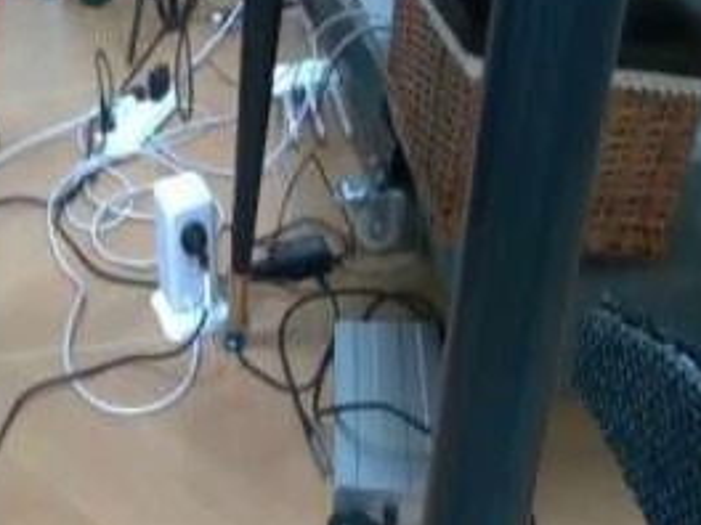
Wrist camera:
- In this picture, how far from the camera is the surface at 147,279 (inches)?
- 51.3 inches.
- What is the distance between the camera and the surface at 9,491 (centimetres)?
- 96.8 centimetres.
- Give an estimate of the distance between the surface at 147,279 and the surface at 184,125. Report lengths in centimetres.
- 45.6 centimetres.
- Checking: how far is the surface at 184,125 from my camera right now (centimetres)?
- 169.9 centimetres.
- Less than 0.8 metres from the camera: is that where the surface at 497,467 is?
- Yes.
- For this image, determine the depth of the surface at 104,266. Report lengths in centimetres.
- 132.3 centimetres.
